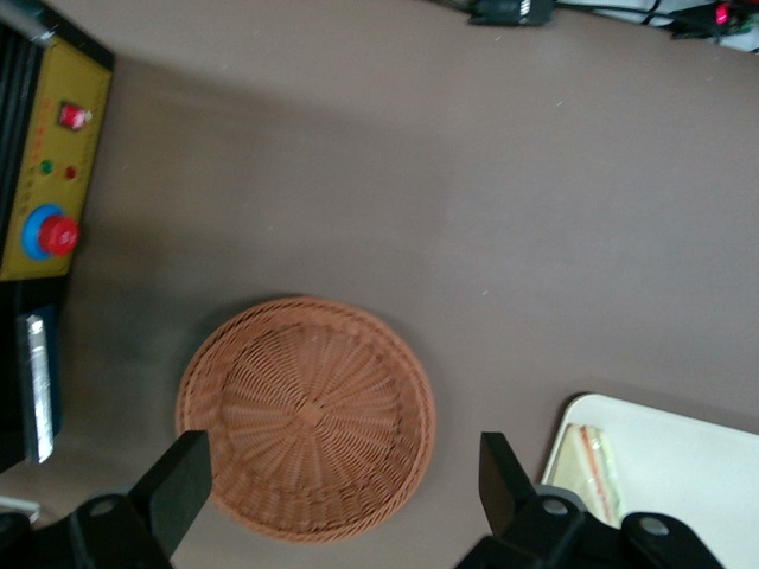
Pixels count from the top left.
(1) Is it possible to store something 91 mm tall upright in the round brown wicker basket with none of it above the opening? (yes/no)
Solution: no
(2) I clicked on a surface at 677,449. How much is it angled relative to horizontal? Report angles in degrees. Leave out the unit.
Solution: 0
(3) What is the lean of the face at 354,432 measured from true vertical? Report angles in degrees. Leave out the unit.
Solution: 89
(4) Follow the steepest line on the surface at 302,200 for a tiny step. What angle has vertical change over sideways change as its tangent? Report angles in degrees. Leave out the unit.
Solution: 0
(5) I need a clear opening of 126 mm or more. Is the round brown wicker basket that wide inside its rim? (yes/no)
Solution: yes
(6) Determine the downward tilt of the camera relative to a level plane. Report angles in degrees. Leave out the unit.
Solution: 83
